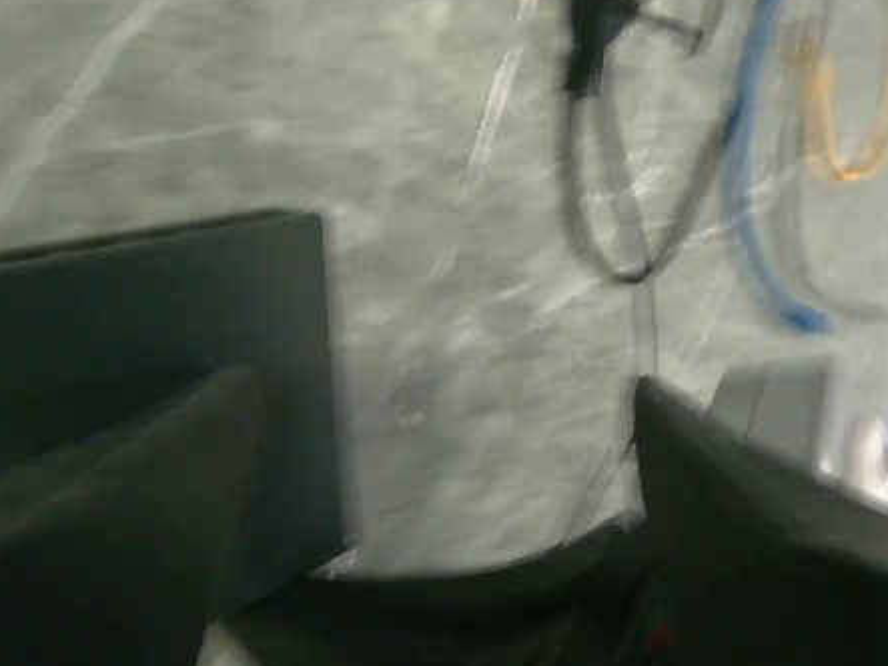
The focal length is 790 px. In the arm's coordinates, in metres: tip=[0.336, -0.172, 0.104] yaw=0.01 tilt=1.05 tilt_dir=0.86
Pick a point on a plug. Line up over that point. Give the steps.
Plug: at (606, 1)
Where the gripper would land: (253, 339)
Error right in the picture: about 0.151 m
Error up in the picture: about 0.101 m
Picture right, in the arm's axes = (cos(yaw), sin(yaw)) = (cos(0.01), sin(0.01)) = (1.000, 0.010)
Picture up, in the arm's axes = (-sin(yaw), cos(yaw)) = (-0.010, 1.000)
Move = error right * picture right + error up * picture up = 0.151 * (1.000, 0.010) + 0.101 * (-0.010, 1.000) = (0.150, 0.103) m
Goal = tip + move = (0.336, -0.172) + (0.150, 0.103) = (0.486, -0.069) m
Length of the move = sqrt(0.150^2 + 0.103^2) = 0.182 m
Already lined up (within 0.02 m)? 0.182 >= 0.02, so no
